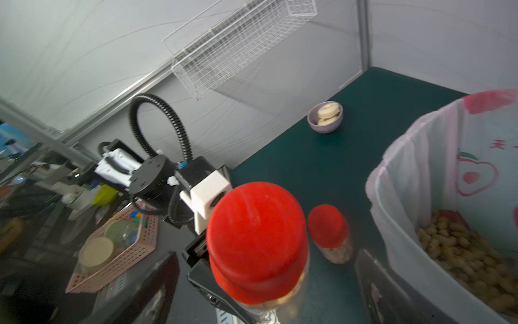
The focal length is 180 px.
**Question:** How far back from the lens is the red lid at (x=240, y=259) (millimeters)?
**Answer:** roughly 101 mm

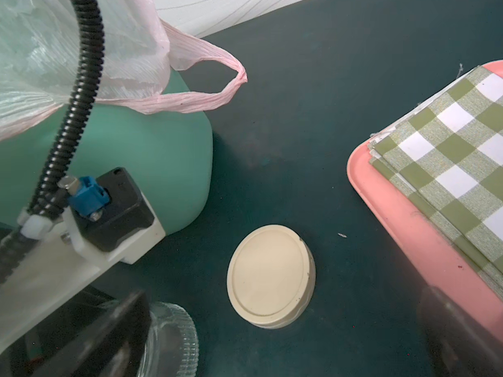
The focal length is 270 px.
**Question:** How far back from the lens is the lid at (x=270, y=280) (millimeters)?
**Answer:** roughly 244 mm

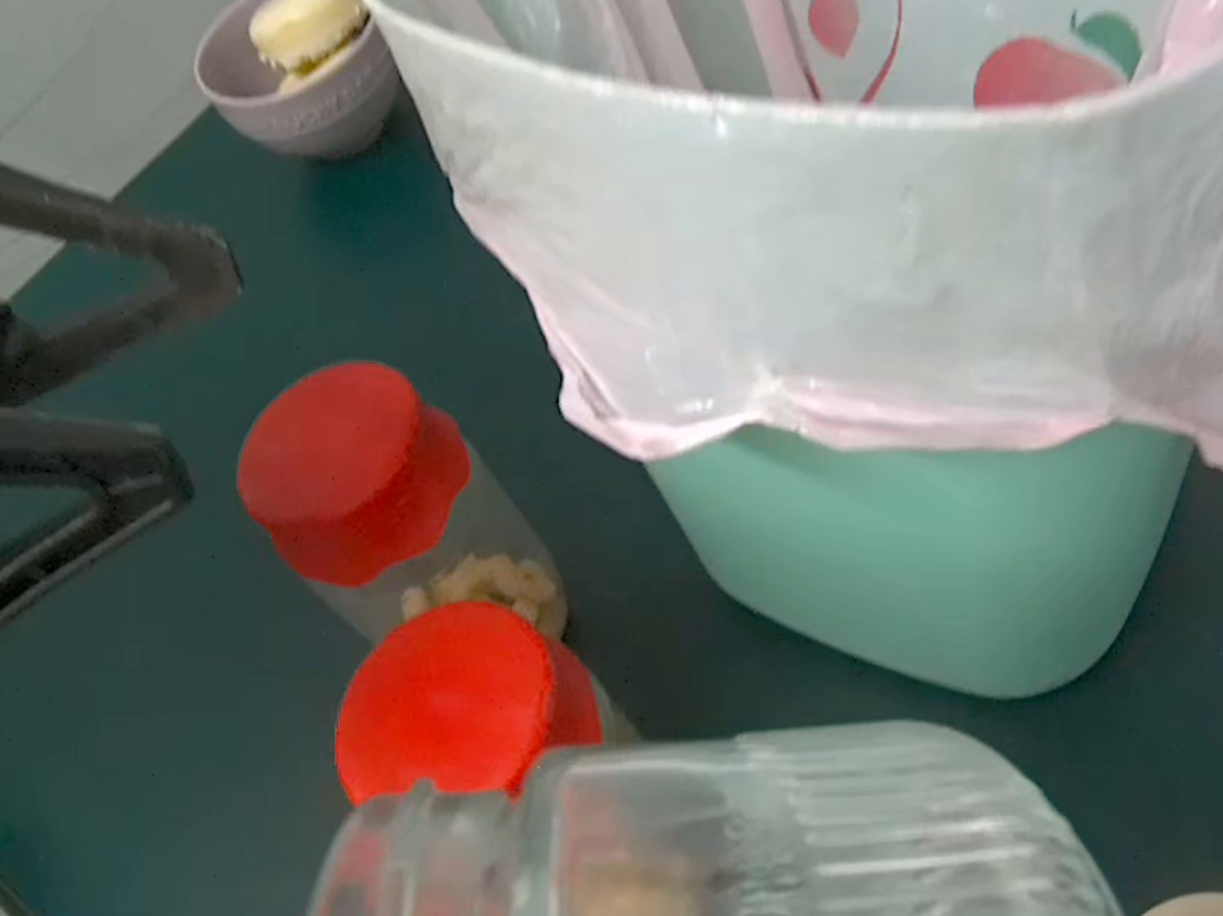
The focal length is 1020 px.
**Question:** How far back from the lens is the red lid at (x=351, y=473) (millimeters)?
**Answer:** roughly 331 mm

